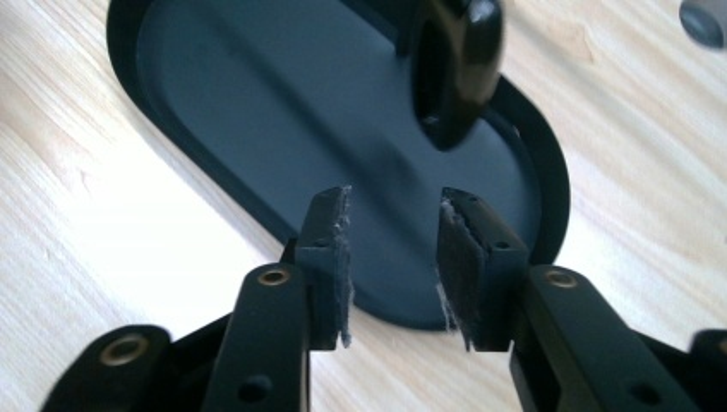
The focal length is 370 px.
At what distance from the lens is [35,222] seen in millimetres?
218

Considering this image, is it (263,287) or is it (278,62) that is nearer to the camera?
(263,287)

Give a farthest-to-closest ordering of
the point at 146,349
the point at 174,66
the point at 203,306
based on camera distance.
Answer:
the point at 174,66 → the point at 203,306 → the point at 146,349

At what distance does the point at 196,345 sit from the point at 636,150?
284 mm

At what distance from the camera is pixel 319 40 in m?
0.242

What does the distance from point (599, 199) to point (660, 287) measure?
2.55 inches

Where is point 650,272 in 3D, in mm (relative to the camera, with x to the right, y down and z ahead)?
(180, 42, 232)

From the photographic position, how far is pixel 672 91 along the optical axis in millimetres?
253

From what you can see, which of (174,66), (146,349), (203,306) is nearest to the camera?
(146,349)

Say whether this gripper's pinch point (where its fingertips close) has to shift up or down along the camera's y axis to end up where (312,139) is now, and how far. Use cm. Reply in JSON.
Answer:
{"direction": "up", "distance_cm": 4.7}

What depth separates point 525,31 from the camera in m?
0.255

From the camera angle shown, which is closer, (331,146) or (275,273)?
(275,273)

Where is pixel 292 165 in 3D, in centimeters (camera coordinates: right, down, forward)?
(-4.3, -2.4, 22.9)

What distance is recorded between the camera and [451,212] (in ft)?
0.306

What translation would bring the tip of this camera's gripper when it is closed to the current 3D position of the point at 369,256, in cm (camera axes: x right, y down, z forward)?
(-0.5, 2.4, 11.0)

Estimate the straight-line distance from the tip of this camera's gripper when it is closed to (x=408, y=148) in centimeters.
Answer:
13.0

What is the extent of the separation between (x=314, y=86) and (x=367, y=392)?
0.186 m

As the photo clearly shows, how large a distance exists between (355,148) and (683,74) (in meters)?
0.234

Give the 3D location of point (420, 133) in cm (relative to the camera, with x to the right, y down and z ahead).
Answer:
(3.7, -4.6, 23.5)

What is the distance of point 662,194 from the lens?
241 millimetres

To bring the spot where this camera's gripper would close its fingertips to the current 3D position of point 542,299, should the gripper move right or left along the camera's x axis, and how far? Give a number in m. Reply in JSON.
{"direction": "right", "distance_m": 0.022}

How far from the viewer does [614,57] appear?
255 millimetres

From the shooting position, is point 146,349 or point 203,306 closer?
point 146,349

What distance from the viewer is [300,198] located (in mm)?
226

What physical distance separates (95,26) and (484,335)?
0.292m

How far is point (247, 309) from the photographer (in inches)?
2.45

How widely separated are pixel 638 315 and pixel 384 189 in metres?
0.174
